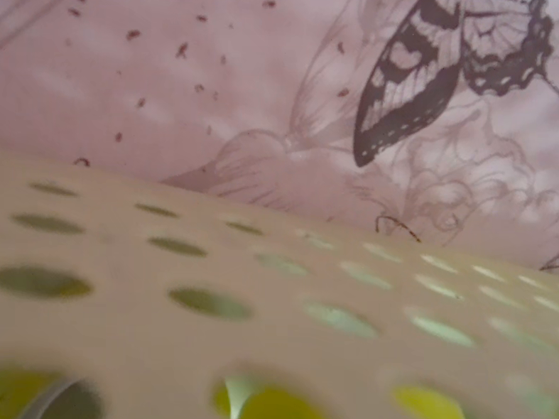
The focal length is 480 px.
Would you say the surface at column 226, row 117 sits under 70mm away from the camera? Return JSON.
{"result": false}
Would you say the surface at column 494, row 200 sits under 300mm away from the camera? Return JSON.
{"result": true}
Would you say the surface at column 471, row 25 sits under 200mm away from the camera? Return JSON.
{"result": true}
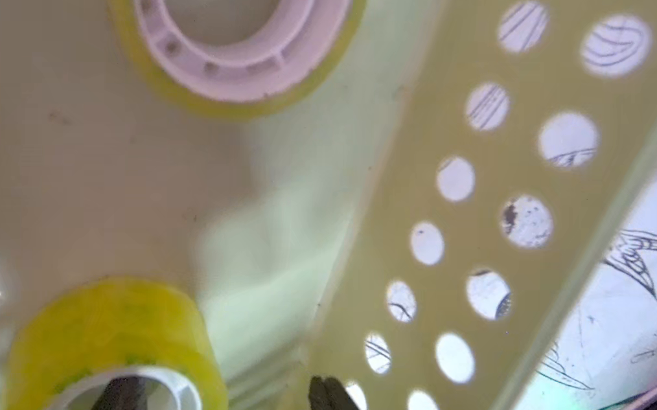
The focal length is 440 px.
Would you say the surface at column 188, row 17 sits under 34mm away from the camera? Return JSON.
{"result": false}
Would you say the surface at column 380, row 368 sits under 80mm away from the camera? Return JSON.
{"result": false}
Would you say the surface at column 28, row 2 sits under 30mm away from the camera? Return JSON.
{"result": false}
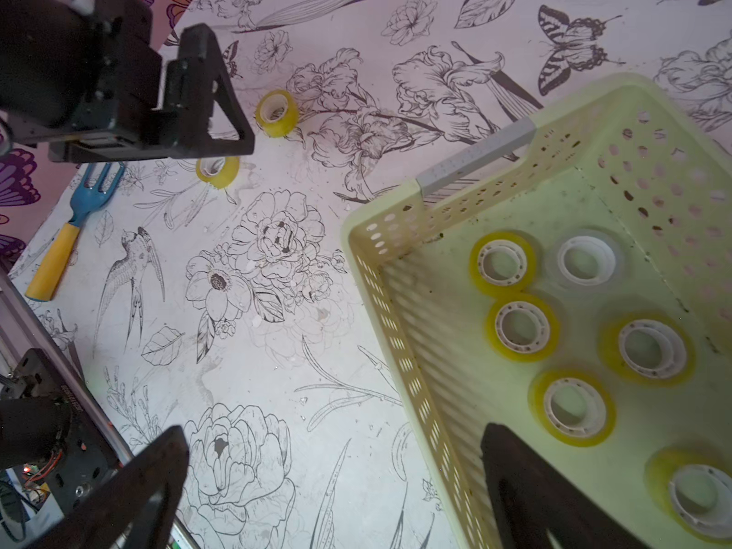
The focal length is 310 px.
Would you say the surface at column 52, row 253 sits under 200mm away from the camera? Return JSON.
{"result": false}
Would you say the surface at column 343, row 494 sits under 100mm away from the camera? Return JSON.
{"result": false}
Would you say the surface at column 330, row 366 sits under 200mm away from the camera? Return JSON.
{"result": false}
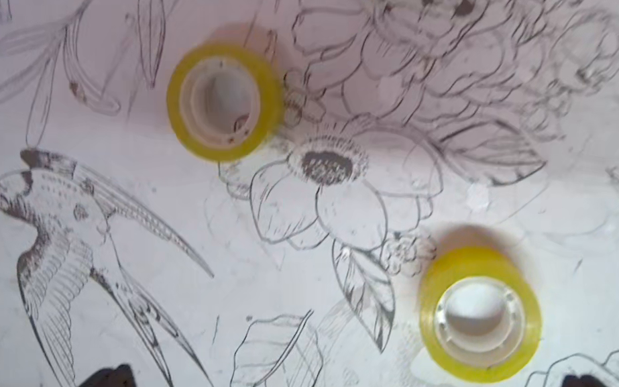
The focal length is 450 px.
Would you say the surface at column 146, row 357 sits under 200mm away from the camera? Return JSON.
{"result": false}
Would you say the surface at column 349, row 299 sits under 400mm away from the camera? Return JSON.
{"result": true}
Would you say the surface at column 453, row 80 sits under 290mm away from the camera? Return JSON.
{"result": true}
